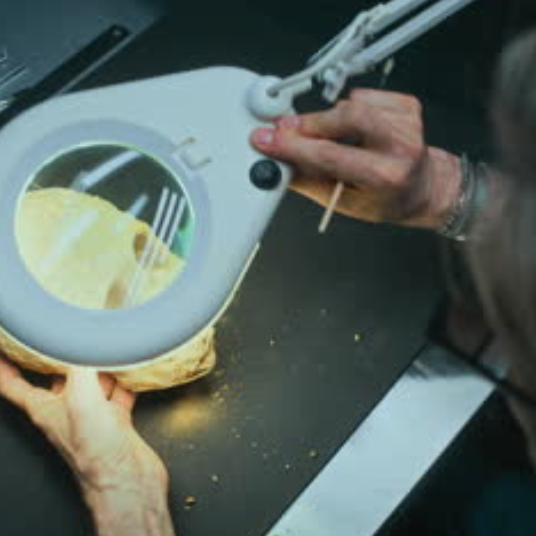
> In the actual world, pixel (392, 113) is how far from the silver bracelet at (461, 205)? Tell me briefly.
Best guess: 101 millimetres.
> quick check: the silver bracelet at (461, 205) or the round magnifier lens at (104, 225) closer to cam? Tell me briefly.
The round magnifier lens, it seems.
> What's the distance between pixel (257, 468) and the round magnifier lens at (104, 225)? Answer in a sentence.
My estimate is 226 millimetres.
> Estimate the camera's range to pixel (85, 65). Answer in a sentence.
It's about 885 millimetres away.
